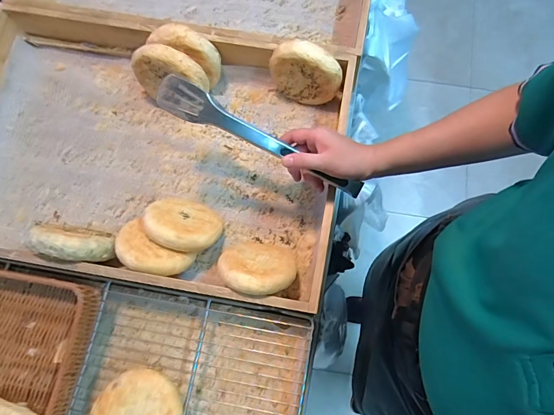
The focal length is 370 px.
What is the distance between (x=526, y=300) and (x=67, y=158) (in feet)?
2.300

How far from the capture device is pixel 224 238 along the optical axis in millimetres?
600

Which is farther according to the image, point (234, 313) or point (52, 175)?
point (52, 175)

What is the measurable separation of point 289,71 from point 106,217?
0.384 metres

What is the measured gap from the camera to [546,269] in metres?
0.199

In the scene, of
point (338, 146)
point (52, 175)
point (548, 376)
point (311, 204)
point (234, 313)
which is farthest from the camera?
point (52, 175)

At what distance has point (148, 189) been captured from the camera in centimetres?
63.5

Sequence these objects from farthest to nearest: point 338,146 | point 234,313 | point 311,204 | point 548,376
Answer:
1. point 311,204
2. point 234,313
3. point 338,146
4. point 548,376

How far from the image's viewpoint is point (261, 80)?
66.7 centimetres

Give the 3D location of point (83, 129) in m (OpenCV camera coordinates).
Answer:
(-0.339, -0.138, 0.684)

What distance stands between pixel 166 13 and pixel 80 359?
0.646 meters

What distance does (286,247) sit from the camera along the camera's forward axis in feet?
1.933

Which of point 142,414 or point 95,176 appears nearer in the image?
point 142,414

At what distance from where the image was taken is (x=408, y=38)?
0.918 metres

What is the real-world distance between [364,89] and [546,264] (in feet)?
2.797

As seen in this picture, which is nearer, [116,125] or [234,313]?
[234,313]

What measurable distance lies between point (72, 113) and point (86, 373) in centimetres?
44.2

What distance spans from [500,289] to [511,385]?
0.059 meters

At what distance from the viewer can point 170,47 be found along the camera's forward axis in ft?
1.897

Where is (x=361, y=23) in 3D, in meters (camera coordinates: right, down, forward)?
(0.140, -0.303, 0.592)

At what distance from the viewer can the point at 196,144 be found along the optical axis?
646 mm

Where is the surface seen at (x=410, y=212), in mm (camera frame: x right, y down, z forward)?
(526, 19, 1403)

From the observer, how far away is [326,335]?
62.2 cm
